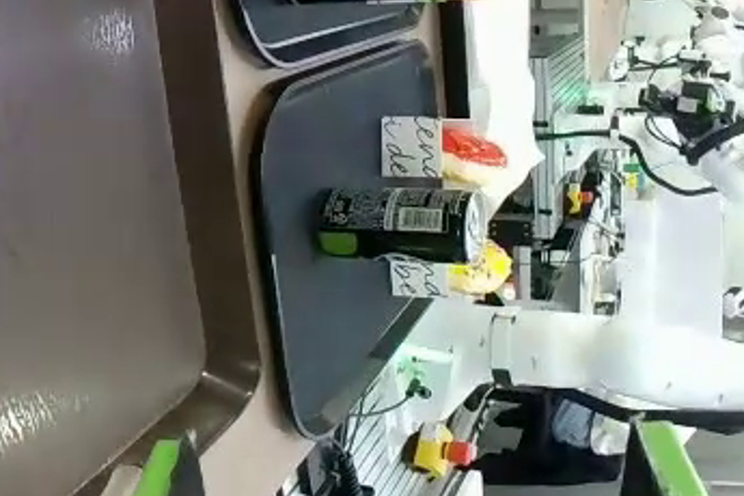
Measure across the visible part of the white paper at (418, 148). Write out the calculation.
Actual span ≈ 5.1 cm
Edge pixels: (382, 148), (441, 148)
Span in pixels = 441 − 382 = 59 px
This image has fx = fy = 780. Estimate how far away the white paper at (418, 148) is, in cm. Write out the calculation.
Depth = focal length × actual span / span in pixels = 780 × 5.1 / 59 = 67.4 cm
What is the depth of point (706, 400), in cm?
95.2
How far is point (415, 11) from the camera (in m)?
0.720
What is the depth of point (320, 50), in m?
0.555
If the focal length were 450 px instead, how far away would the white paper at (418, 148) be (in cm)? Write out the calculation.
Depth = focal length × actual span / span in pixels = 450 × 5.1 / 59 = 38.9 cm
